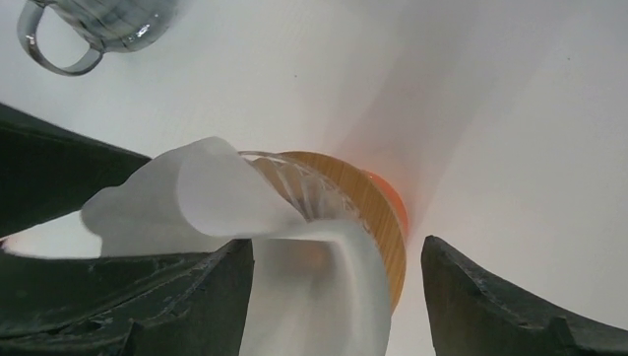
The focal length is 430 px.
closer to camera (the spot at (333, 50) vs the spot at (76, 35)): the spot at (333, 50)
the spot at (183, 224) depth from viewpoint: 0.140m
Euclidean distance the spot at (333, 50) to the spot at (101, 261): 0.262m
farther item, the spot at (101, 261) vs the spot at (187, 213): the spot at (187, 213)
